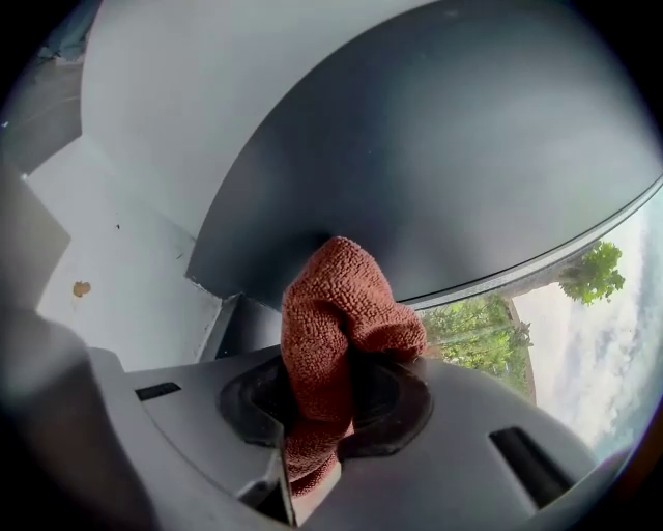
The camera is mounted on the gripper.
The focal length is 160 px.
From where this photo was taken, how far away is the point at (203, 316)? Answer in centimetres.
About 12.5 cm.

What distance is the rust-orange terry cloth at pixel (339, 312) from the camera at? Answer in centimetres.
About 7.2 cm from the camera.

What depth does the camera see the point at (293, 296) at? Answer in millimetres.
That's 73 mm.

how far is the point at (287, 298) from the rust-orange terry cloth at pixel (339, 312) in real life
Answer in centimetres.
roughly 2.6 cm

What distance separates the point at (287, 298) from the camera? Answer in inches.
2.9 in from the camera.

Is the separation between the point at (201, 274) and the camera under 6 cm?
no

